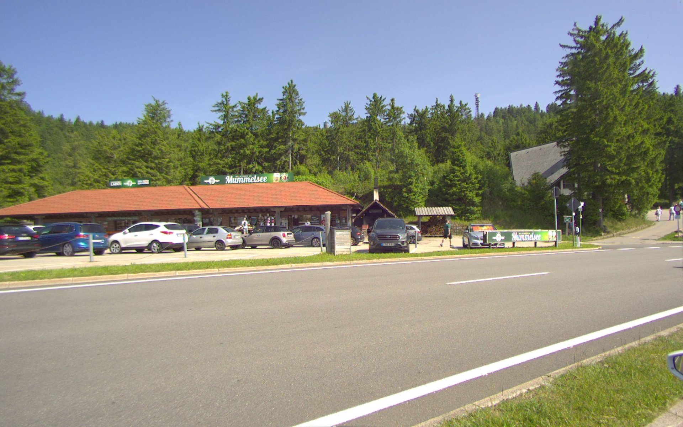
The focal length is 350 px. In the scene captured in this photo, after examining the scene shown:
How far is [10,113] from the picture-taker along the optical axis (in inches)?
1634

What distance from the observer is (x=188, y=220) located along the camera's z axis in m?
37.1

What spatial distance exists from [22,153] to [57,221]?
438 inches

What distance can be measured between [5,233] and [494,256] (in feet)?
67.2

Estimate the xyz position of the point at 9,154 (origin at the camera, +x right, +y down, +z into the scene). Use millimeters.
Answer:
(-40381, -7074, 42276)

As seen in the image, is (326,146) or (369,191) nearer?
(369,191)

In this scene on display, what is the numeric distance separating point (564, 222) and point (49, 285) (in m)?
36.1

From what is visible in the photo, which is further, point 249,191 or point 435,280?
point 249,191

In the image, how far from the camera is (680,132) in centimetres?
6479

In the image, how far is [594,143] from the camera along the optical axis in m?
34.4

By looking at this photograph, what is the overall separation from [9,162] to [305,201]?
3770 centimetres

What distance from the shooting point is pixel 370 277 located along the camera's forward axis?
826cm

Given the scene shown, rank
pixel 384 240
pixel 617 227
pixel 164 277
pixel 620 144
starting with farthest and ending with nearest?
pixel 617 227, pixel 620 144, pixel 384 240, pixel 164 277

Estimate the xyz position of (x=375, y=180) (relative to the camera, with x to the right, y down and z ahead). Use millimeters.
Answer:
(4148, -4485, 46346)

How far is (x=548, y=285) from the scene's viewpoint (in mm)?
7700

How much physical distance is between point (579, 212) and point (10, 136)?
2611 inches

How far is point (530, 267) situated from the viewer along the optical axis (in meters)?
10.3

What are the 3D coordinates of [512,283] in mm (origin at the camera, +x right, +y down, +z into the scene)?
(3818, 1452, 7924)

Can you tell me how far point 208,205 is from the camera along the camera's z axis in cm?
3452

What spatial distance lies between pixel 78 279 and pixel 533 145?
75.9 m

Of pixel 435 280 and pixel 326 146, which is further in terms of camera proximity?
pixel 326 146

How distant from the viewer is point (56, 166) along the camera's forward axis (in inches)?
2506

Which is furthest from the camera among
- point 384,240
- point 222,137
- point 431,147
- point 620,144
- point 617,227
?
point 431,147
